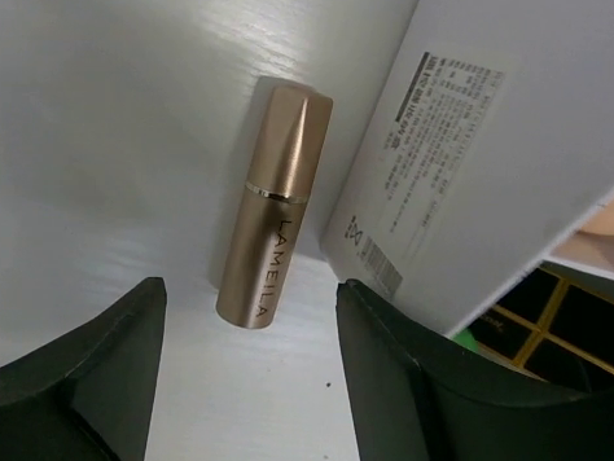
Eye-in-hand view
If the gripper were to line up with the white box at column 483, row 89, would it shift left or right?
a: left
b: right
Answer:
b: right
How far to go forward till I'm level with the gold tube?
a: 26 millimetres
b: 213 millimetres
c: 106 millimetres
d: 53 millimetres
Answer:
a: 26 millimetres
Give me the range from the camera to the white box.
a: 30 millimetres
b: 233 millimetres
c: 59 millimetres
d: 117 millimetres
Answer:
d: 117 millimetres
